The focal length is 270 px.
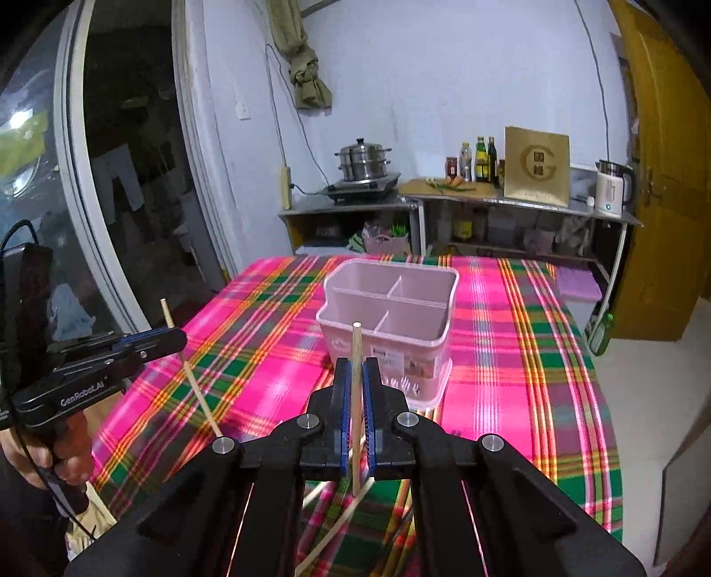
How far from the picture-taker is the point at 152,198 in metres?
2.29

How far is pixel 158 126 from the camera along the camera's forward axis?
6.199 feet

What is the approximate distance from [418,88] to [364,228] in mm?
890

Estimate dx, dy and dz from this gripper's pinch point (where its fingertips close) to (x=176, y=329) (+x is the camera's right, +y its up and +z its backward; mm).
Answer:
(-135, 13, -45)

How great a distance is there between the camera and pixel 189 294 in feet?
7.57

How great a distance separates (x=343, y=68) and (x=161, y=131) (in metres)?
2.14

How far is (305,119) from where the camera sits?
1454mm

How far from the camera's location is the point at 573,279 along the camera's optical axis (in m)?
1.06

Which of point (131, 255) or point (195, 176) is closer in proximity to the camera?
point (195, 176)

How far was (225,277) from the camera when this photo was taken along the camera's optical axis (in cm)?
144.1

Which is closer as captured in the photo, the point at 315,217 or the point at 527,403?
the point at 527,403

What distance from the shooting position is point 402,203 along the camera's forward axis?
1143 millimetres

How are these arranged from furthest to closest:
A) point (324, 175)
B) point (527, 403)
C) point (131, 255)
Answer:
point (131, 255), point (324, 175), point (527, 403)

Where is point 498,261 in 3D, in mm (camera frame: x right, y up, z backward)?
(341, 87, -577)

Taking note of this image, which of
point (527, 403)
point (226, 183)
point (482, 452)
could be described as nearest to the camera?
point (482, 452)

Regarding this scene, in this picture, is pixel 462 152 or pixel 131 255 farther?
pixel 131 255

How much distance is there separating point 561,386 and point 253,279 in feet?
2.27

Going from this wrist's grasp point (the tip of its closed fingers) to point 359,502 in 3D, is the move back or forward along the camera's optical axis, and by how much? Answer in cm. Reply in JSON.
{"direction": "forward", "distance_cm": 8.7}

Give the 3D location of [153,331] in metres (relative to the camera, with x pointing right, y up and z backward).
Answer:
(-0.148, -0.025, -0.162)

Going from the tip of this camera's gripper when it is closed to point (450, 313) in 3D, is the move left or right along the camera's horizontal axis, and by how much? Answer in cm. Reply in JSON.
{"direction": "right", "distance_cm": 9.4}

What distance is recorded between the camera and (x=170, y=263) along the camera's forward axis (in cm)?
270.8

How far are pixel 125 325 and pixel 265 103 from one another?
124.7 cm

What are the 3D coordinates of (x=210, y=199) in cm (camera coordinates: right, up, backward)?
(-68.4, 46.7, -111.6)

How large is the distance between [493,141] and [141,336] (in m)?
1.60

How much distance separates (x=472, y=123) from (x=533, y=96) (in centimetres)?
41.5

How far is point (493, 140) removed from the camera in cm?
112.7

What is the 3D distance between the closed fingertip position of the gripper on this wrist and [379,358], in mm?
164
